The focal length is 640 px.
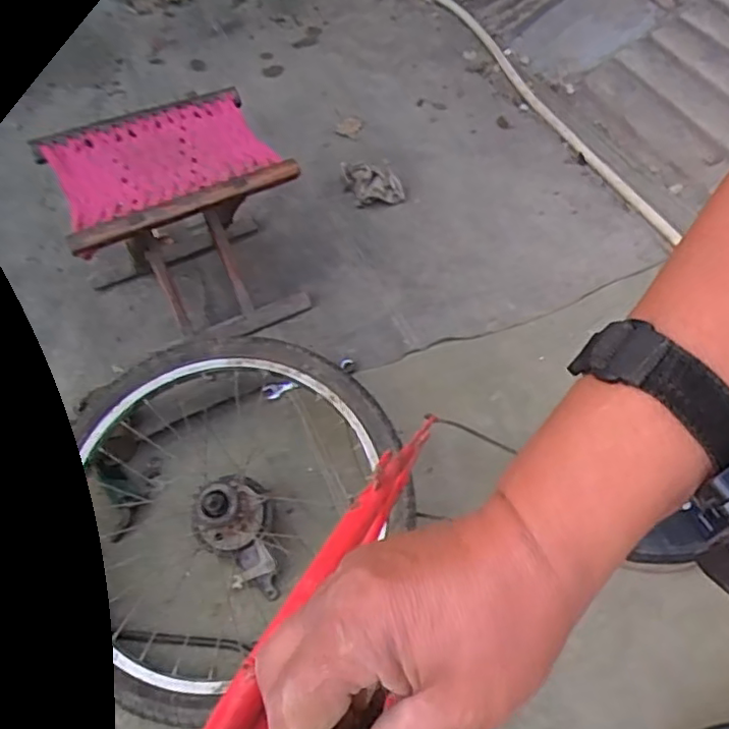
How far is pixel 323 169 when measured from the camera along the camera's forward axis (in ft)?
4.372

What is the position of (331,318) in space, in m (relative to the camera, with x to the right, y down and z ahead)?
(-0.058, -0.081, 1.116)

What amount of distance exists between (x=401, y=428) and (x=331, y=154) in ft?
2.236

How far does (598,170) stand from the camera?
1304 mm

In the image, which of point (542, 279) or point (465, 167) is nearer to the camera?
point (542, 279)

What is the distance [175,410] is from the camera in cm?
94.4

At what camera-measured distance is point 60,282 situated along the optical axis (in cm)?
114.5

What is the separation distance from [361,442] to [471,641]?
2.030ft

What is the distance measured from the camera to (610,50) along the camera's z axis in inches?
54.67

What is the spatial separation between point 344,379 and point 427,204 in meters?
0.572

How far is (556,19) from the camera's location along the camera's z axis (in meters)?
1.495

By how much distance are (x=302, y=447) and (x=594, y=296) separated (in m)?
0.562

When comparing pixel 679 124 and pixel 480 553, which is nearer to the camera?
pixel 480 553

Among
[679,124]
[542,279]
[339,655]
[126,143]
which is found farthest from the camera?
[679,124]

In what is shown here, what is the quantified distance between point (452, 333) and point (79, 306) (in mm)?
648

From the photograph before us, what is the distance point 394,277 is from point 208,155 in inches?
15.89

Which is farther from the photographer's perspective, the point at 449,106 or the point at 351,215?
the point at 449,106

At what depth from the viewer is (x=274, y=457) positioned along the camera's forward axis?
94.7cm

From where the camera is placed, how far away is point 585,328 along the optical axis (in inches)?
42.35

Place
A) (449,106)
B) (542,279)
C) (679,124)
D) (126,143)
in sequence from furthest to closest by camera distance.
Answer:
(449,106)
(679,124)
(542,279)
(126,143)

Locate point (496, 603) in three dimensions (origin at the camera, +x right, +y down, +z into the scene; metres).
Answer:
(0.046, 0.084, 0.225)

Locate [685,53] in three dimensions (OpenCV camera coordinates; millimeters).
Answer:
(682, -660, 1363)

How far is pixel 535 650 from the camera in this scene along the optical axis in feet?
0.740
